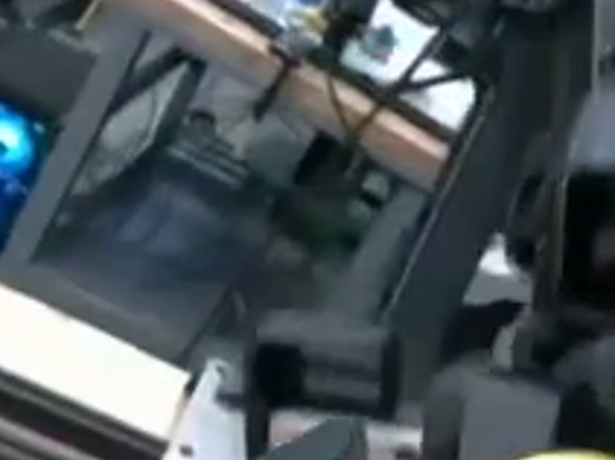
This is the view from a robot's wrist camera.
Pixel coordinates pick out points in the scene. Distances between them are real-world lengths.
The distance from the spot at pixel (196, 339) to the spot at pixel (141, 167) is 83 centimeters.
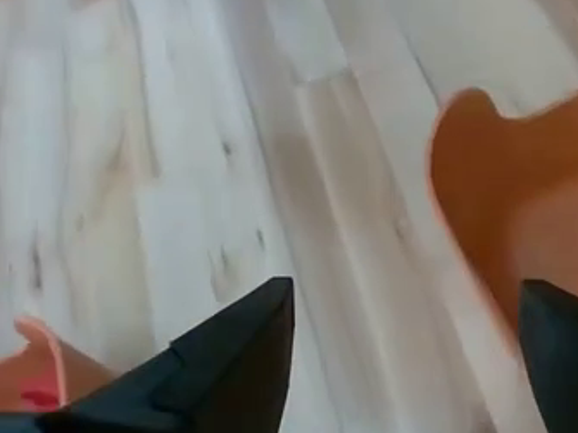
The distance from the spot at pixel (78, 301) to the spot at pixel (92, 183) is 9 centimeters.
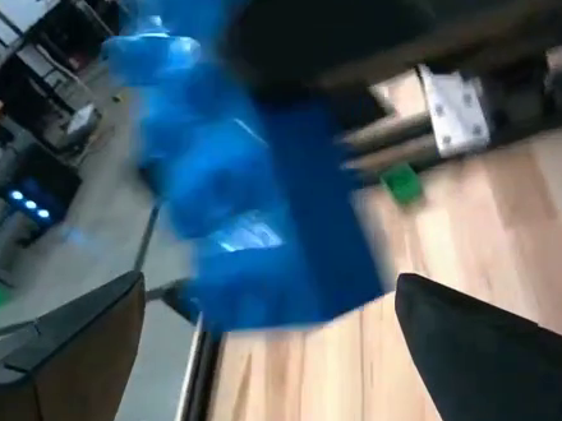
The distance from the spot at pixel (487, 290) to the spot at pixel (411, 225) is 11 centimeters.
